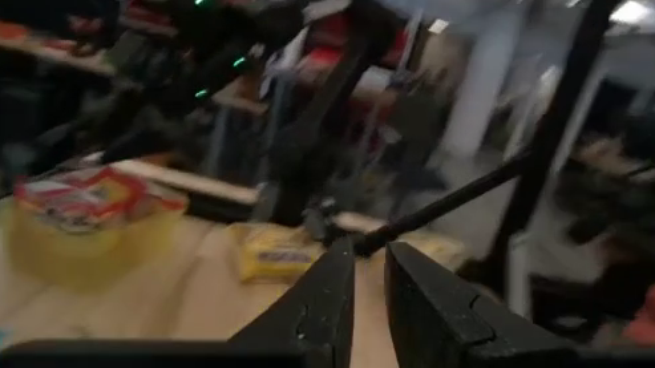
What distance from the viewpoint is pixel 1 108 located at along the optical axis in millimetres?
2563

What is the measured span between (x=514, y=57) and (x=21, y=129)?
160.27 inches

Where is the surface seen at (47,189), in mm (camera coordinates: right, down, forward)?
(-302, 6, 466)

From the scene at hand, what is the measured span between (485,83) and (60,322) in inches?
172.05

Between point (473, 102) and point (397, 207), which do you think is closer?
point (397, 207)

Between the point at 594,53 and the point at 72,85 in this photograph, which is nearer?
the point at 594,53

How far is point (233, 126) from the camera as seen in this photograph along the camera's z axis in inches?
132.93

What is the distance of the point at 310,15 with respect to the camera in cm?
57.9

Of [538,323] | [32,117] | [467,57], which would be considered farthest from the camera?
[467,57]

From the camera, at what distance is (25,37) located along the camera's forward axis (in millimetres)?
2818

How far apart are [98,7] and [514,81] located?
3.805 metres

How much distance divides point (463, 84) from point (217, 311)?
164.75 inches

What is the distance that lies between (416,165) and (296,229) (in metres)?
2.905

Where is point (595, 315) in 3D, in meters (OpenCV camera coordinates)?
(0.469, 0.230, 0.734)

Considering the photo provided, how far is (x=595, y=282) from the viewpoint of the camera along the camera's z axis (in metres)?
0.787

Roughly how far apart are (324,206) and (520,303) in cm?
37.8

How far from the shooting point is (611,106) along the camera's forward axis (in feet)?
13.540

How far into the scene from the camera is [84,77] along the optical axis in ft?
9.543

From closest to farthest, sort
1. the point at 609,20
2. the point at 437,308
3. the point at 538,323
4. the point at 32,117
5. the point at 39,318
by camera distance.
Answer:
the point at 437,308 < the point at 39,318 < the point at 609,20 < the point at 538,323 < the point at 32,117

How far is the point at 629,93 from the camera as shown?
4.055 m

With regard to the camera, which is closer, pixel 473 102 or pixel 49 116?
pixel 49 116

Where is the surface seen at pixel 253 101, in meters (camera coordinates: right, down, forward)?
(-0.486, -0.540, 2.839)

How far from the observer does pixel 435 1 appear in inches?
162.24
